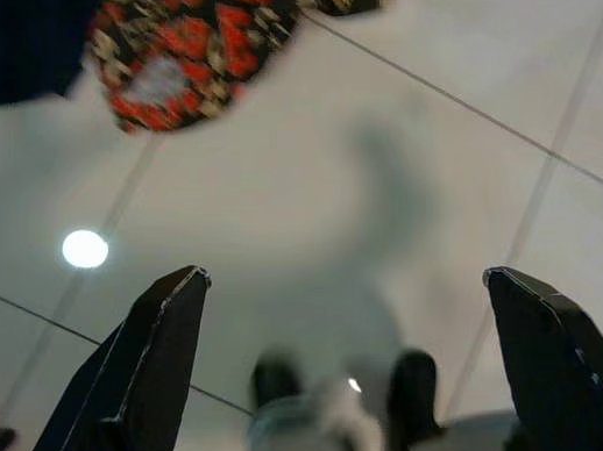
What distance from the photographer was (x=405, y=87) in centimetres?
73.6

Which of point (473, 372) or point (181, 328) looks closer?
point (181, 328)

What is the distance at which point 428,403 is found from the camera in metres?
0.603

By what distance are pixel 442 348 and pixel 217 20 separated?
1.787ft

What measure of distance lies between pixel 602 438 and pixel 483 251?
694 millimetres

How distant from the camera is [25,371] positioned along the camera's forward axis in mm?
619

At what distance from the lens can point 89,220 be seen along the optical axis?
0.650 meters

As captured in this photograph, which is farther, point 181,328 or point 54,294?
point 54,294

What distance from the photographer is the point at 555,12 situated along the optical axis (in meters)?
0.807

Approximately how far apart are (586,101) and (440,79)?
0.270m

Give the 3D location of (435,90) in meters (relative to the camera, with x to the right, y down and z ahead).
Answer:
(0.215, -0.216, 0.747)

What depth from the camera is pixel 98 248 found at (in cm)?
64.8

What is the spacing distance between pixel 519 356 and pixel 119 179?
2.078 ft

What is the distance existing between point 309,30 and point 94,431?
2.285 ft

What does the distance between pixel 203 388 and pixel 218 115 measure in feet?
1.204

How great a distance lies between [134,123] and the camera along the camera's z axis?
2.130ft

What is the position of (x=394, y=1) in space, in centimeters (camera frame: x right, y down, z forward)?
(14.3, -34.7, 72.5)

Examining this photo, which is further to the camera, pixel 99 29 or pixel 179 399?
pixel 99 29

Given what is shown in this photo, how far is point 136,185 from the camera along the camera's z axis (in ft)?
2.135

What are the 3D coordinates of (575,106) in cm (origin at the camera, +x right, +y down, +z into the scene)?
(46.6, -20.3, 78.5)

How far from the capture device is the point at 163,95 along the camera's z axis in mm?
628
